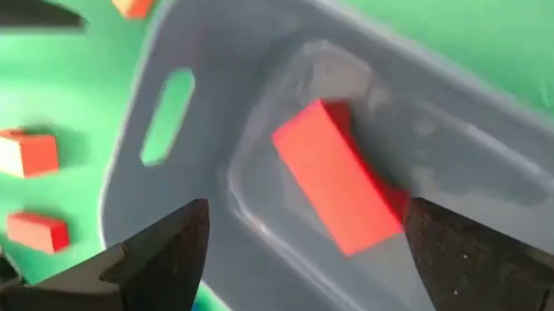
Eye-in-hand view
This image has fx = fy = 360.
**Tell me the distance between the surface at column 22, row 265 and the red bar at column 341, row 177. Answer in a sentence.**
The surface at column 22, row 265 and the red bar at column 341, row 177 are 41.4 cm apart.

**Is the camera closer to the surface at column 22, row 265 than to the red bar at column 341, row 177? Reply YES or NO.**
NO

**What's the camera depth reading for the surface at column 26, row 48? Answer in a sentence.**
The range from the camera to the surface at column 26, row 48 is 30.4 cm.

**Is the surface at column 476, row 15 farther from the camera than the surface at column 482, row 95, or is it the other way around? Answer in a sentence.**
Measured from the camera, the farther of the surface at column 476, row 15 and the surface at column 482, row 95 is the surface at column 476, row 15.

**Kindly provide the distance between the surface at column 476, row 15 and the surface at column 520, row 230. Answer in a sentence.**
Measured in 3D, the distance from the surface at column 476, row 15 to the surface at column 520, row 230 is 8.9 cm.

